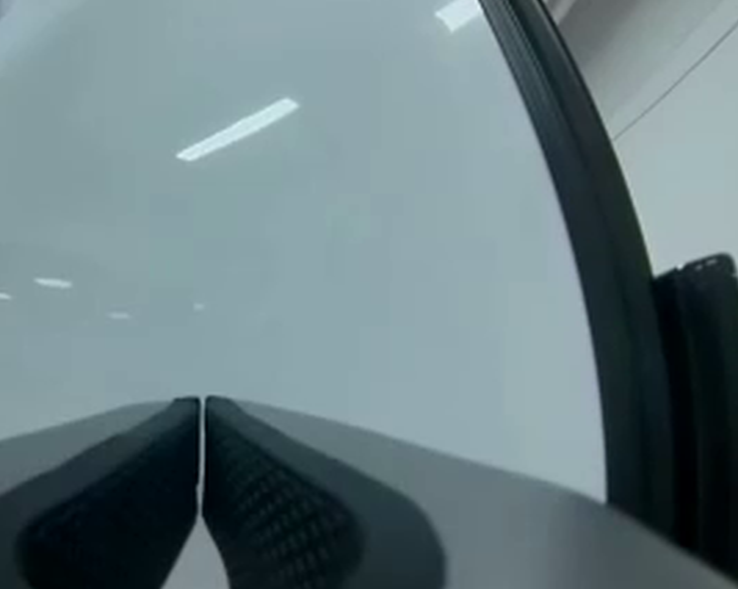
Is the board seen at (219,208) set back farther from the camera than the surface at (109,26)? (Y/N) N
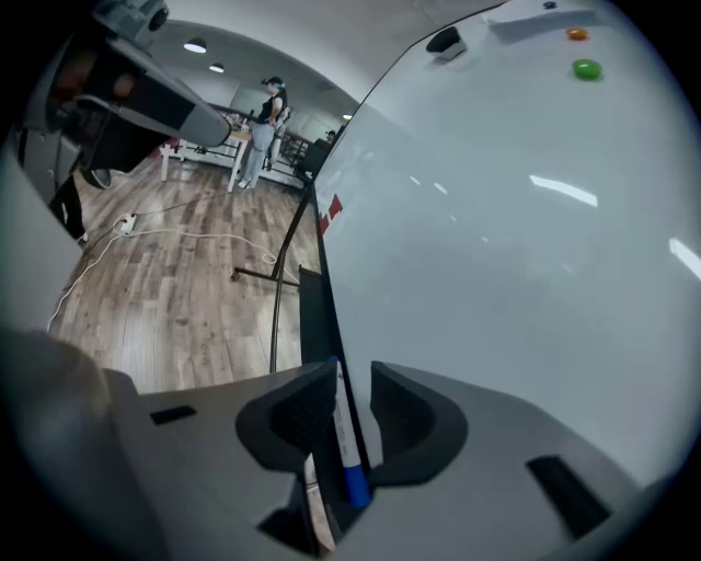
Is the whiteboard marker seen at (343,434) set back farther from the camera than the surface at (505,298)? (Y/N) Y
